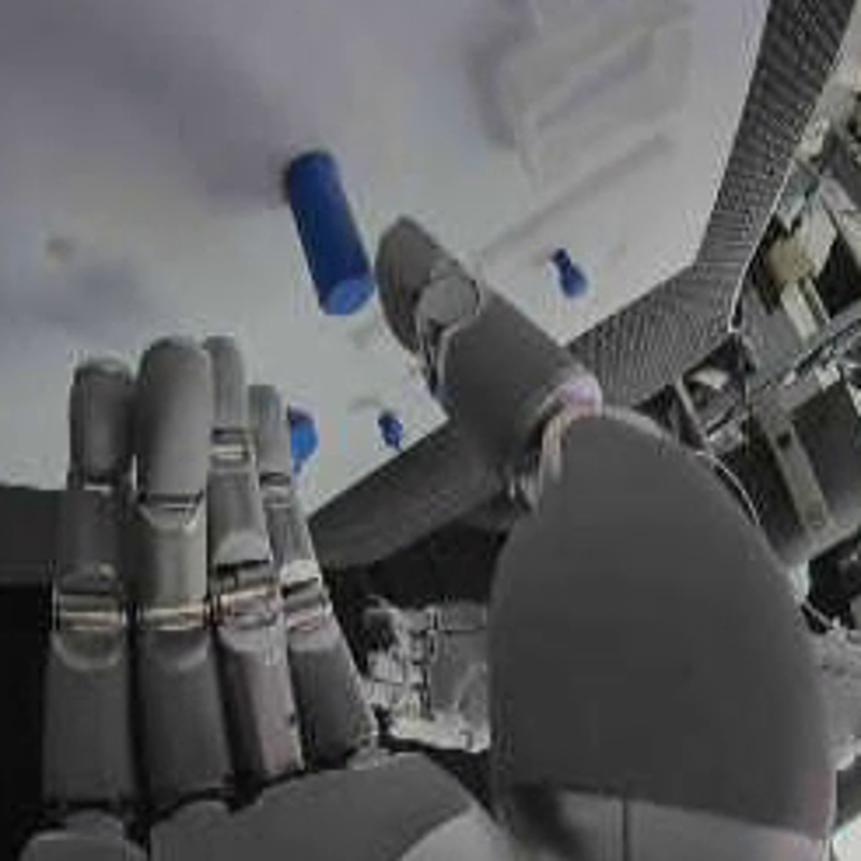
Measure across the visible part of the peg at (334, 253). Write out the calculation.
Physical span ≈ 4.1 cm
Edges: (304, 156), (354, 313)
Span in pixels = √((354 - 304)² + (313 - 156)²) = 165 px
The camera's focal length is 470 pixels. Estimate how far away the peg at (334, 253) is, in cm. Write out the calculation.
Depth = focal length × physical span / span in pixels = 470 × 4.1 / 165 = 11.7 cm
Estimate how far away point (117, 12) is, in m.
0.071
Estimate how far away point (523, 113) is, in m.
0.127
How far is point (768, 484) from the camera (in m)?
0.930
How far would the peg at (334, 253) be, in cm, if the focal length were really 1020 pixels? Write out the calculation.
Depth = focal length × physical span / span in pixels = 1020 × 4.1 / 165 = 25.3 cm
